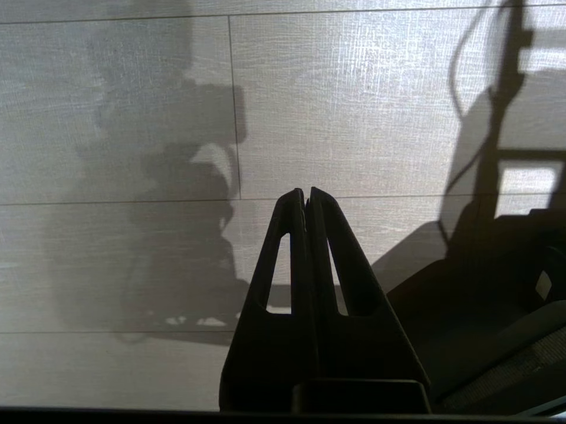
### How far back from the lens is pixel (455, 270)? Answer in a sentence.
Seen from the camera, pixel (455, 270) lies at a depth of 19 inches.

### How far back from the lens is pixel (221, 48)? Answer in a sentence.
Seen from the camera, pixel (221, 48) lies at a depth of 15 inches.

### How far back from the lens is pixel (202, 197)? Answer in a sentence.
Seen from the camera, pixel (202, 197) lies at a depth of 18 inches.

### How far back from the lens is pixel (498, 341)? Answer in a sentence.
Seen from the camera, pixel (498, 341) lies at a depth of 13 inches.

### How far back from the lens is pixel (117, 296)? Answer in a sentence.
Seen from the camera, pixel (117, 296) lies at a depth of 20 inches.

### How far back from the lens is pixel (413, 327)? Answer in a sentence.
Seen from the camera, pixel (413, 327) lies at a depth of 21 inches.

